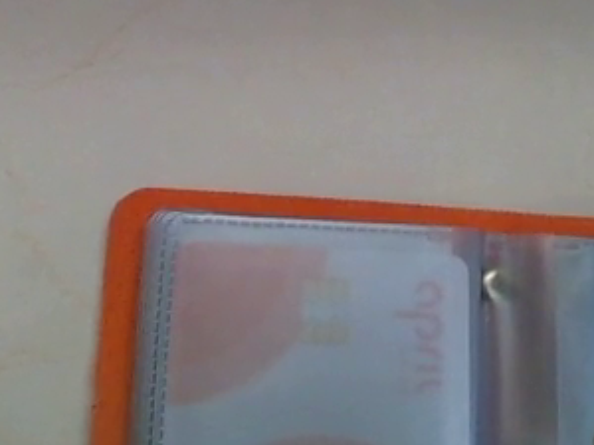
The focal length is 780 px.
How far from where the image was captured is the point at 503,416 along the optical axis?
0.154m

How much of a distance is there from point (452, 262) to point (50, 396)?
79 millimetres

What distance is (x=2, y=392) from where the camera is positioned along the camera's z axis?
0.443 ft

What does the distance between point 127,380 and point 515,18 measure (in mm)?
108

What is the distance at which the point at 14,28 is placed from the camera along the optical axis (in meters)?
0.139

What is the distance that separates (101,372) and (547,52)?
0.112m

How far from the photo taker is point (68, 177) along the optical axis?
140 mm

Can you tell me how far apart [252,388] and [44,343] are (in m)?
0.039

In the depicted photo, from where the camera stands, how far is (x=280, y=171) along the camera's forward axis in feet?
0.496

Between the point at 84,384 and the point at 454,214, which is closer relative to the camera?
the point at 84,384

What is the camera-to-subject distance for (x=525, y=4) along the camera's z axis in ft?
0.552

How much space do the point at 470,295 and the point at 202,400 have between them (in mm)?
55

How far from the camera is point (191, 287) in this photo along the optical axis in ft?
0.474

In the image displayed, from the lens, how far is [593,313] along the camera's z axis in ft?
0.523

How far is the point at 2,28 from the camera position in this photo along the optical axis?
138 mm

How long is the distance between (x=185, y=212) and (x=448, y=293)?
0.053 meters

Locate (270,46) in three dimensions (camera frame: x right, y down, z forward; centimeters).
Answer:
(-0.5, -3.5, 15.2)

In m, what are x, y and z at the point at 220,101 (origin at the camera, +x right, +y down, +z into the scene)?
(-0.015, -0.023, 0.149)

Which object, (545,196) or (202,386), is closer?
(202,386)

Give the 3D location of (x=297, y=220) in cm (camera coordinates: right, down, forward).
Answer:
(0.0, -0.1, 15.1)

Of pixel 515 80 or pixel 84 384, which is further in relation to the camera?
pixel 515 80
